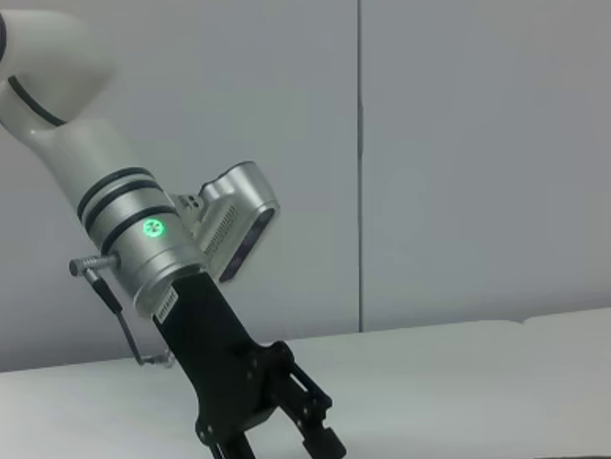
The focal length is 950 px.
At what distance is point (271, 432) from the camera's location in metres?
0.715

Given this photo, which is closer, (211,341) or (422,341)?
(211,341)

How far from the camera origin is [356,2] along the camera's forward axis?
89.5 cm

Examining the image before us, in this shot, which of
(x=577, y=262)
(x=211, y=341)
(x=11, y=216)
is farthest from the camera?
(x=577, y=262)

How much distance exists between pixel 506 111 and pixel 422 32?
0.400 feet

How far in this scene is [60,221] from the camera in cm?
87.8

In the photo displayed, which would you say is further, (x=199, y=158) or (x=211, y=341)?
(x=199, y=158)

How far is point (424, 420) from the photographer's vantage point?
2.418ft

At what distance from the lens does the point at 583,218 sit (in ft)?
3.378

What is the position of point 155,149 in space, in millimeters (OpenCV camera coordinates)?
(-140, -75, 883)

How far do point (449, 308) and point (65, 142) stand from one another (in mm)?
533

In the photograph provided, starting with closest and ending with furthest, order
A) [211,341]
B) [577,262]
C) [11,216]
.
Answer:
[211,341], [11,216], [577,262]

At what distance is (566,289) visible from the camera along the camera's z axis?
1.047 m

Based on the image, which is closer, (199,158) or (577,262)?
(199,158)

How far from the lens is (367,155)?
941mm

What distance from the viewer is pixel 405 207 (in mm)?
968

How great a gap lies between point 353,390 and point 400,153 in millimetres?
261

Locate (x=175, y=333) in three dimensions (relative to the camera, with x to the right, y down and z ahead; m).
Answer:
(-0.076, 0.061, 0.553)

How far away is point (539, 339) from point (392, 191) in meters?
0.200

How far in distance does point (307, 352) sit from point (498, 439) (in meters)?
0.247

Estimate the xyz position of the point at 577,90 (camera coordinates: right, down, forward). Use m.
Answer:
(0.270, -0.138, 0.987)

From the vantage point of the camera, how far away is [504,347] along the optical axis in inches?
35.74

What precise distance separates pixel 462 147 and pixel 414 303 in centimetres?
16.7
